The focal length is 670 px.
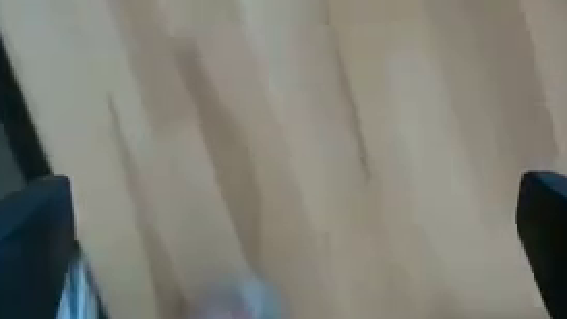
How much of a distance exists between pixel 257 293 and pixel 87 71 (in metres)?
0.158

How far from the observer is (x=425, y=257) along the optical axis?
37.5 centimetres

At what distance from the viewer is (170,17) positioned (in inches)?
13.96

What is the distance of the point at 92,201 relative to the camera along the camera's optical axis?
398mm

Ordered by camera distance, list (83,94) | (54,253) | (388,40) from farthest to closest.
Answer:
(83,94) > (388,40) > (54,253)

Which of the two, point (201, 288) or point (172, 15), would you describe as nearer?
point (172, 15)

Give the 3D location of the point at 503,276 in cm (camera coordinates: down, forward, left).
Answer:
(6.1, 37.1, -11.7)

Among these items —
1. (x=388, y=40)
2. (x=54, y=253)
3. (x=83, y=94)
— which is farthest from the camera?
(x=83, y=94)

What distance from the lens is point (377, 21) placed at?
1.111 feet

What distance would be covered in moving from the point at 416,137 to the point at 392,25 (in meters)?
0.060

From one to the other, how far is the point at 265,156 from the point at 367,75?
71 mm

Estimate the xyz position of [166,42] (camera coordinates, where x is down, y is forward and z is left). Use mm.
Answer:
(-64, 360, 64)

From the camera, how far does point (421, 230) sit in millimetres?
371

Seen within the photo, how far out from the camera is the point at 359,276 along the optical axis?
1.263 ft

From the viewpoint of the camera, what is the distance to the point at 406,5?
33.4 cm

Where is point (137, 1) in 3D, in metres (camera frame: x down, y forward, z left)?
(-0.085, 0.355, 0.079)

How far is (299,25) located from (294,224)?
11.1 centimetres

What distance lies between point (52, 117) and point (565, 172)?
0.919 ft

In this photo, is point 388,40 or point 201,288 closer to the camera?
point 388,40

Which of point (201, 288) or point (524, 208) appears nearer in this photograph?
point (524, 208)

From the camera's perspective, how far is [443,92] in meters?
0.345

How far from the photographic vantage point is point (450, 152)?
1.163 ft
